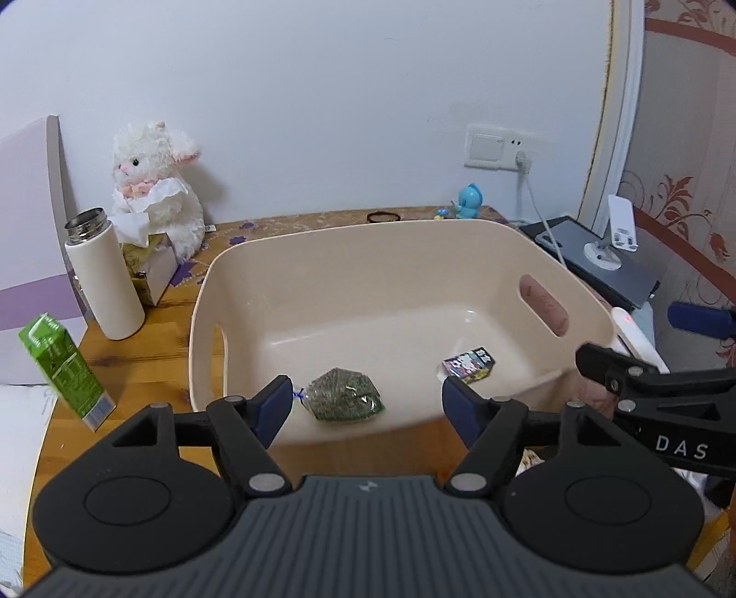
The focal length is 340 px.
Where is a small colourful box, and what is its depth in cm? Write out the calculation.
Location: (469, 365)
Edges: (465, 352), (475, 382)
Apparent size = sqrt((475 - 465)**2 + (382 - 352)**2) = 32 px
True size ~ 3.0 cm
Depth = focal length * true size / apparent size = 340 * 3.0 / 32 = 31.9 cm
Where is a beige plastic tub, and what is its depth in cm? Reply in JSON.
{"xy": [322, 258], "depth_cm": 32.2}
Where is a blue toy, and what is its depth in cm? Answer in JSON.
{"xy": [469, 200], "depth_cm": 60.4}
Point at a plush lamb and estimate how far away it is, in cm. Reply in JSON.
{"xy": [157, 184], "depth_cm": 41.1}
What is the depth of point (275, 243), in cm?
29.8
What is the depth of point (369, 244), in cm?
33.0
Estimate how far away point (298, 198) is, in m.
0.612
